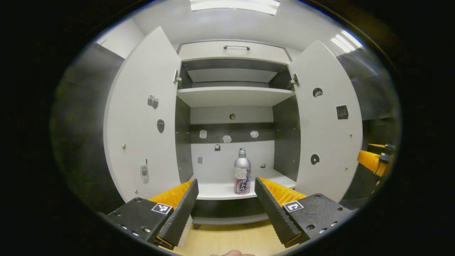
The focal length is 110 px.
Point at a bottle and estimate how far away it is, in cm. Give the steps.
Position in the image: (242, 171)
Opposite edges: (233, 171), (251, 171)
Span in pixels = 251 - 233 = 18 px
Real span: about 5.9 cm
Depth = focal length * real span / span in pixels = 110 * 5.9 / 18 = 36.1 cm
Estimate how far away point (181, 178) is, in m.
0.387
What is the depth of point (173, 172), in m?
0.298
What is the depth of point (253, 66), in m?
0.424
